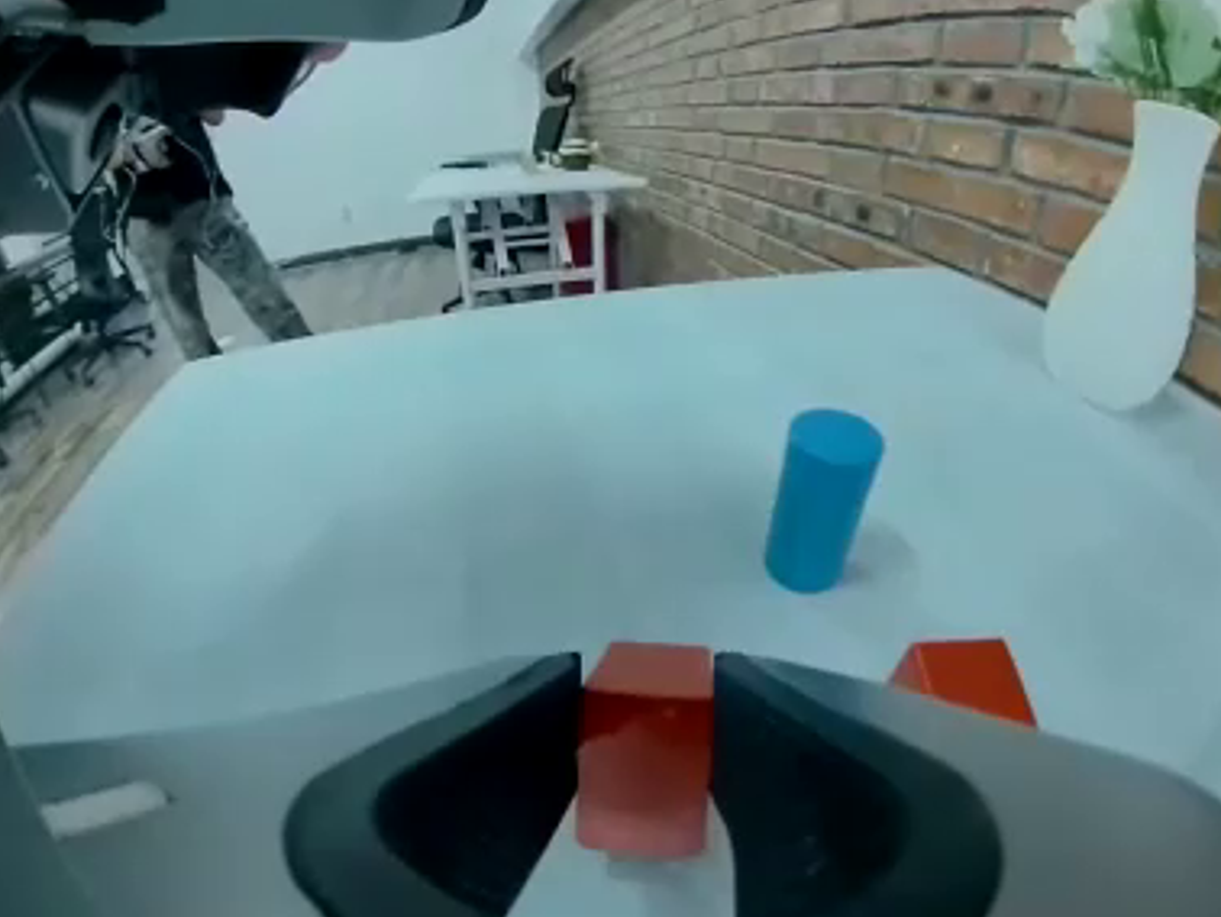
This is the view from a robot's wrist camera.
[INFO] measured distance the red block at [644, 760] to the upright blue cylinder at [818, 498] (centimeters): 8.9
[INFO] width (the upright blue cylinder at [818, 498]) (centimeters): 2.9
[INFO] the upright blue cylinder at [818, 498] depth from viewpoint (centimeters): 14.7
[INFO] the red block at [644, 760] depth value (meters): 0.101
